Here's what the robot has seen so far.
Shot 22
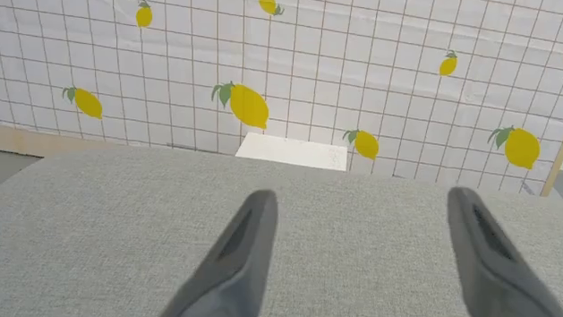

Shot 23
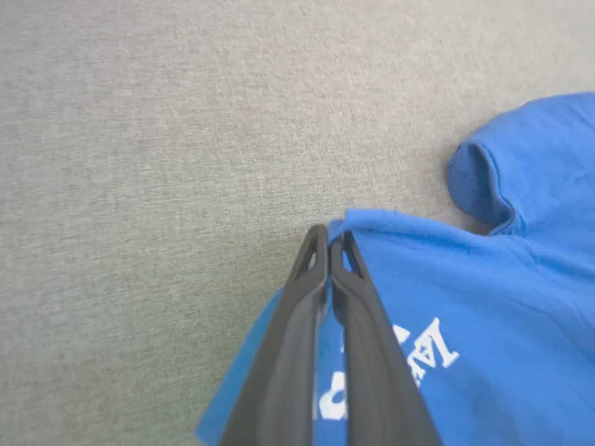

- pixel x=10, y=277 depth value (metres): 0.141
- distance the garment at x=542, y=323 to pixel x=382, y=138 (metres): 0.144
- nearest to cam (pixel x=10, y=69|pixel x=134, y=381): pixel x=134, y=381
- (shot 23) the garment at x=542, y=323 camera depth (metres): 0.163
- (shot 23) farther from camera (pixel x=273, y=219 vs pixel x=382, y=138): pixel x=382, y=138
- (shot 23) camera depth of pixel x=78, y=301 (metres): 0.143
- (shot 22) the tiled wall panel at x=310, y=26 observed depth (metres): 0.834
